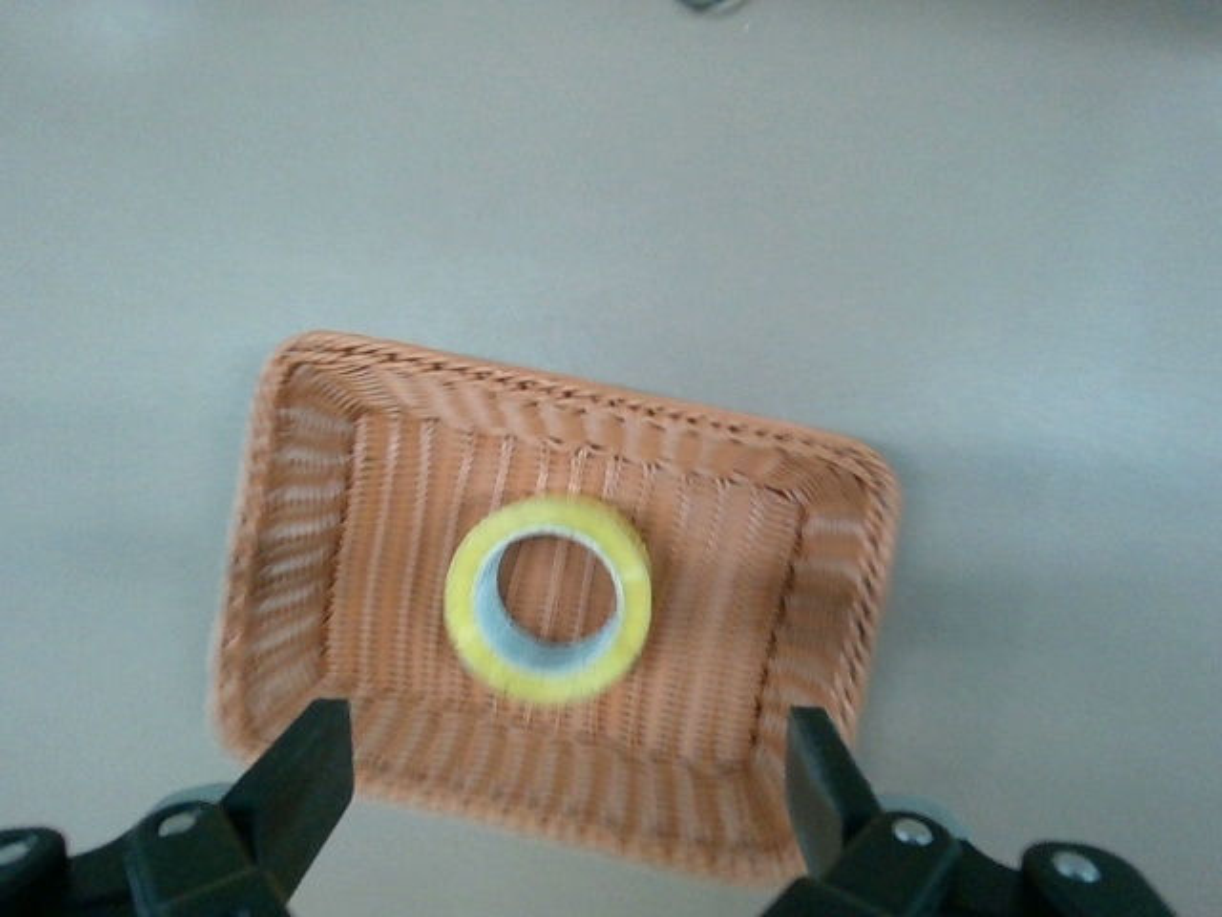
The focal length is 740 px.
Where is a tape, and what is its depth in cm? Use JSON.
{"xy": [524, 667], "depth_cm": 41.3}
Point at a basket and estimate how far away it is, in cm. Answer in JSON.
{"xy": [384, 447], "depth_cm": 45.0}
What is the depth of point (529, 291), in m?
0.444
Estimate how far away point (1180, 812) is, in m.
0.443
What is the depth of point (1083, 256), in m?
0.427
